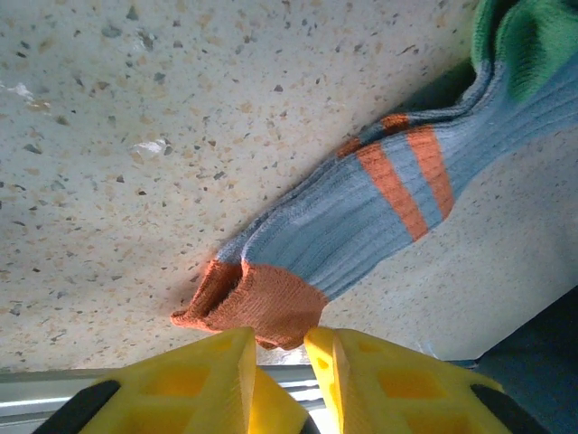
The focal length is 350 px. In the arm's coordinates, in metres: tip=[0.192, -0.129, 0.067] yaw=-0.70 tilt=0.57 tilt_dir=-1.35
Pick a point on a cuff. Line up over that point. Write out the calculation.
Cuff: at (257, 303)
Going straight down, the gripper lands at: (221, 204)
Error right in the picture ~ 0.005 m
Error up in the picture ~ -0.053 m
Picture right, in the arm's axes = (cos(yaw), sin(yaw)) = (cos(-0.70), sin(-0.70)) = (0.765, -0.644)
Picture up, in the arm's axes = (-sin(yaw), cos(yaw)) = (0.644, 0.765)
Move = error right * picture right + error up * picture up = 0.005 * (0.765, -0.644) + (-0.053) * (0.644, 0.765) = (-0.030, -0.044) m
Target = tip + move = (0.192, -0.129) + (-0.030, -0.044) = (0.162, -0.173) m
Length of the move = sqrt((-0.030)**2 + (-0.044)**2) = 0.053 m
Lined up already (within 0.02 m)? 0.053 >= 0.02, so no
